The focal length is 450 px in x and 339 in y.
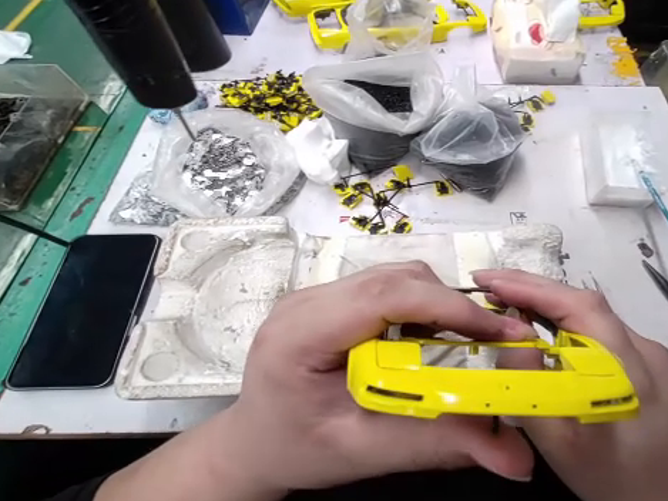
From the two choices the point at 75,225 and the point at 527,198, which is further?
the point at 75,225

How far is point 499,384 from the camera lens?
0.441 feet

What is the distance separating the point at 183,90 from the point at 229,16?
0.415 meters

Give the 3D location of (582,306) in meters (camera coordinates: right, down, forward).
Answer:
(0.109, 0.033, 0.187)

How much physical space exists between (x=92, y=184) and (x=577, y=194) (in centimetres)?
49.6

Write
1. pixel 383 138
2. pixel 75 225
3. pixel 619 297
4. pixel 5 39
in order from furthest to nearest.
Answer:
pixel 5 39 > pixel 75 225 > pixel 383 138 > pixel 619 297

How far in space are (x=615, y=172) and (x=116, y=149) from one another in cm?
52.6

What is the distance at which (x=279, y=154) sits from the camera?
1.422 ft

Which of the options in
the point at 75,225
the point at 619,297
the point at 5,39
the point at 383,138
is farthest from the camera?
the point at 5,39

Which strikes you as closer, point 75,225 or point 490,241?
point 490,241

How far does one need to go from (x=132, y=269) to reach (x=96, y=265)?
0.118ft

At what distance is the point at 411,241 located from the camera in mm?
402

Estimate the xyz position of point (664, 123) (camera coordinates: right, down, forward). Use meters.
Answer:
(0.371, -0.185, 0.421)

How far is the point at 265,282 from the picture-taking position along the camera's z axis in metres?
0.384

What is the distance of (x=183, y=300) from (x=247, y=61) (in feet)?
1.381

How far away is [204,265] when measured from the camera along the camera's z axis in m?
0.377

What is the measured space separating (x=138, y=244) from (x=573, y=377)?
1.349ft

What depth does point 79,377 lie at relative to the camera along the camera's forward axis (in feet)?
1.374

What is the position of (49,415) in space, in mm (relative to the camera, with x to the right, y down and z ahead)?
(-199, 154, 410)

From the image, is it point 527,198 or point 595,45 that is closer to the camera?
point 527,198

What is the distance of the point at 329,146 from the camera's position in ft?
1.413

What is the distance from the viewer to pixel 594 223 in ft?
1.293

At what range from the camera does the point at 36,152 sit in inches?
20.44
